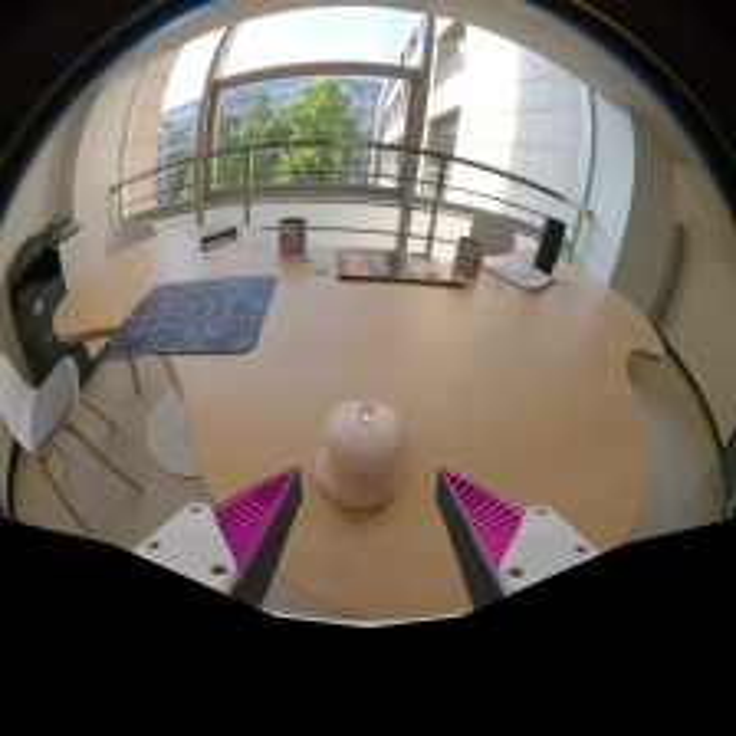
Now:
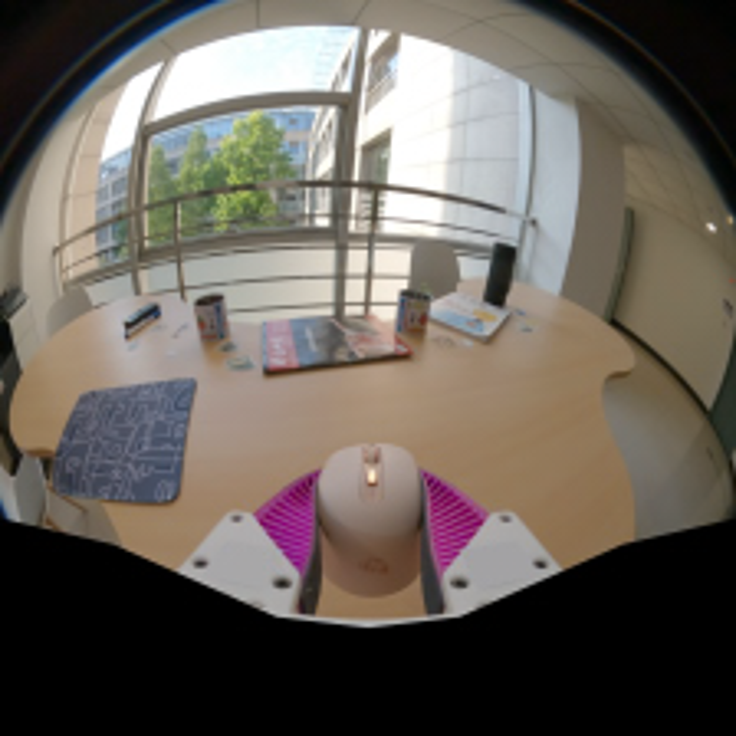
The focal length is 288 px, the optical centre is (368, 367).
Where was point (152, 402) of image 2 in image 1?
[234, 288]
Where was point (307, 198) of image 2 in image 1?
[372, 162]
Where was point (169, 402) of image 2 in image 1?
[251, 288]
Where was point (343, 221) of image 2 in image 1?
[409, 184]
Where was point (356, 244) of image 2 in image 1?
[421, 207]
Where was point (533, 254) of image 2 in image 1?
[587, 244]
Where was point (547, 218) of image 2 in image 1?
[602, 213]
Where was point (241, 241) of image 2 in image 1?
[310, 191]
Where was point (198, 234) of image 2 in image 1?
[265, 182]
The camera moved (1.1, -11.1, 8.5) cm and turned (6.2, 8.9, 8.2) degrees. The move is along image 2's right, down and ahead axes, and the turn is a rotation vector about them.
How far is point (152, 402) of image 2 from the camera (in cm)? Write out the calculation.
Match in image 1: (234, 288)
Lens distortion: too large to triangulate
Depth by eye ≈ 36.9 cm
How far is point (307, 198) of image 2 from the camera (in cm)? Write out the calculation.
Match in image 1: (372, 162)
Lens distortion: too large to triangulate
Depth by eye ≈ 159.3 cm
